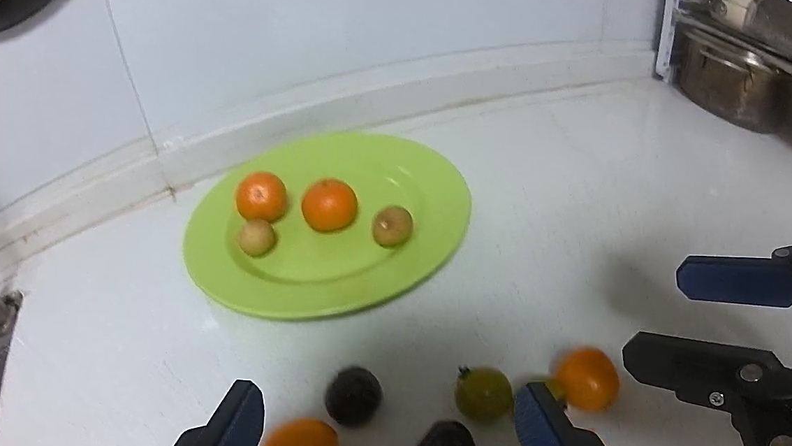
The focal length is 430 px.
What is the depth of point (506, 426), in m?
0.20
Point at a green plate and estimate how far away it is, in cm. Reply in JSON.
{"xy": [323, 283], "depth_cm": 26.8}
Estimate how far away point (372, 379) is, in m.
0.20
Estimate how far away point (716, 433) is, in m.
0.17
